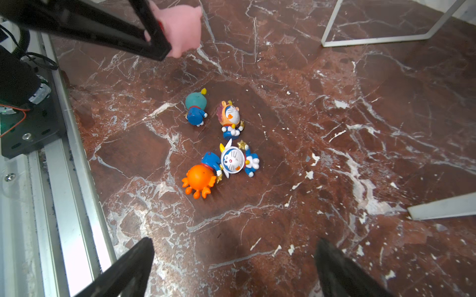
Along where the gripper points, the separation between its tips and the orange-headed figurine at (200, 178) is 85 mm.
From the lens, the teal figurine at (195, 101) is about 228 mm away.
In the tool frame, the up-or-down offset from the tool line to the teal figurine at (195, 101) is 40 mm up.
In the left-right direction, the orange-headed figurine at (200, 178) is displaced from the claw by 31 mm to the left.
Seen from the wrist camera, the teal figurine at (195, 101) is offset from the fingertips by 46 mm to the left.
